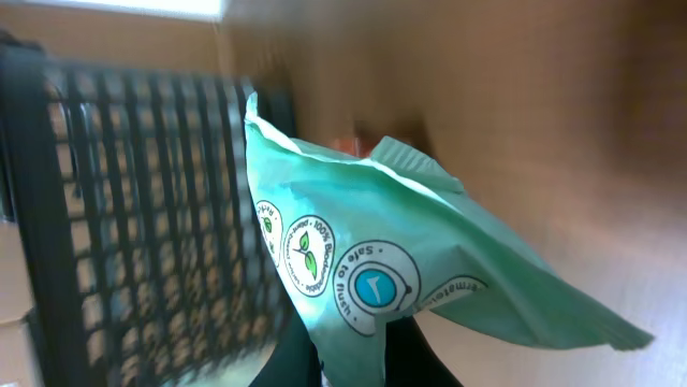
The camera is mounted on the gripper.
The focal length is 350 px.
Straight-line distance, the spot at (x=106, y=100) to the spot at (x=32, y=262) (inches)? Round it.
6 inches
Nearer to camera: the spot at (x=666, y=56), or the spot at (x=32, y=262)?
The spot at (x=666, y=56)
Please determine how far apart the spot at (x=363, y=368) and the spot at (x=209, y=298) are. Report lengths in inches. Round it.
15 inches
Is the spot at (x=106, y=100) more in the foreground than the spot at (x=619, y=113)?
No
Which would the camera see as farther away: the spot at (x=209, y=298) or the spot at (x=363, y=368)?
The spot at (x=209, y=298)
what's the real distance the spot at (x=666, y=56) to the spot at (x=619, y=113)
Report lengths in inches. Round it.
1 inch
